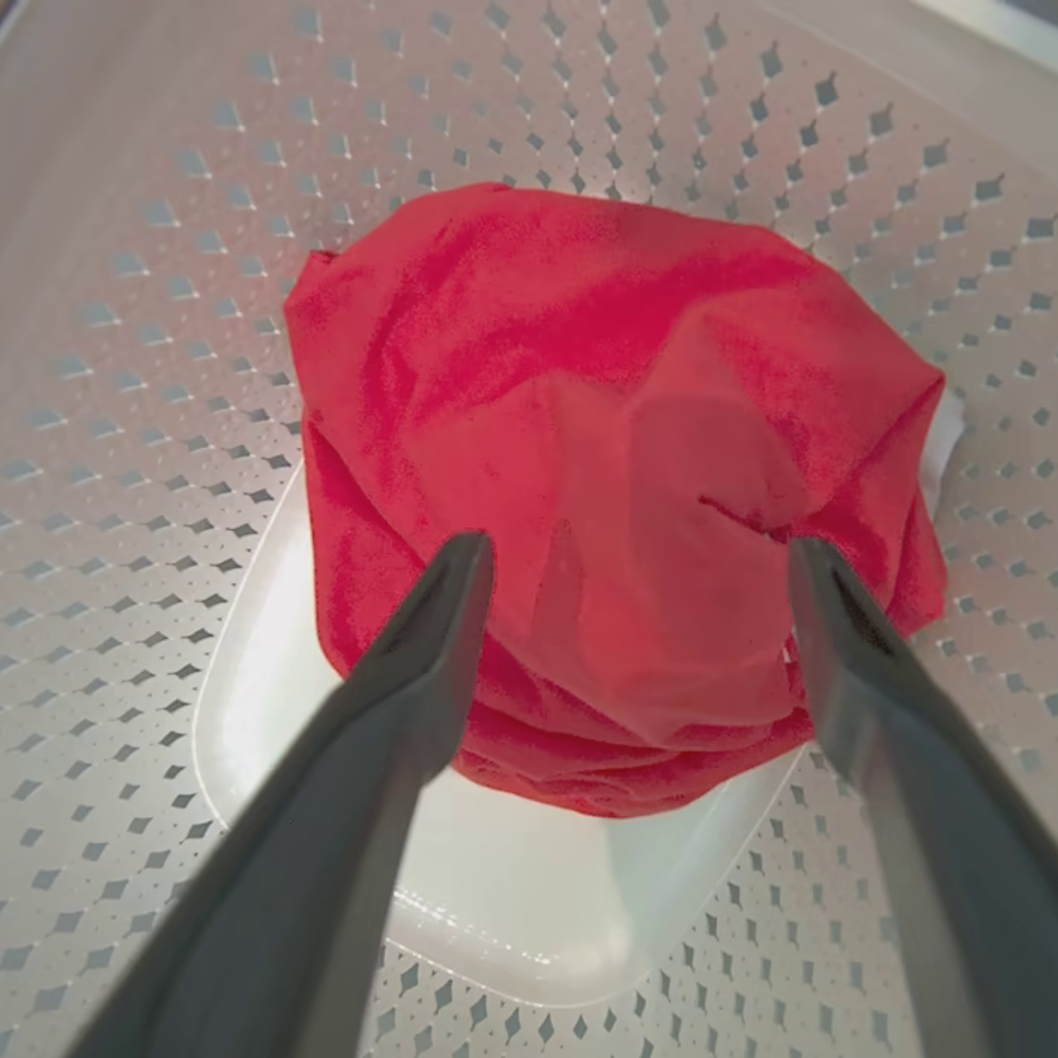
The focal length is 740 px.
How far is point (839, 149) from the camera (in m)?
0.163
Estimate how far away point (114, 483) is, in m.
0.176
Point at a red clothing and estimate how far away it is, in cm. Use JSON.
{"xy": [591, 377], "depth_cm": 17.8}
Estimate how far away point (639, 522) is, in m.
0.156
